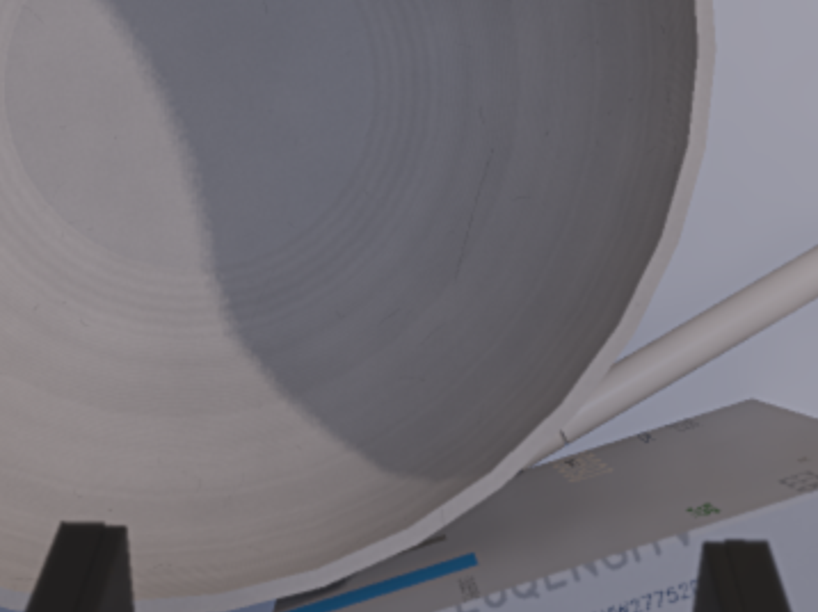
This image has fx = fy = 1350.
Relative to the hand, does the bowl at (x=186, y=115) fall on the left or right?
Left.
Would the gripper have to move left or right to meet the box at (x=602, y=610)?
Right.
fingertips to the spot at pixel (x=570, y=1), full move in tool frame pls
Right 2.7 centimeters; up 1.0 centimeters; forward 16.1 centimeters.
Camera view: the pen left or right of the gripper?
Right.
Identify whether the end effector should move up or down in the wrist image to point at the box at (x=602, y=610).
Down.
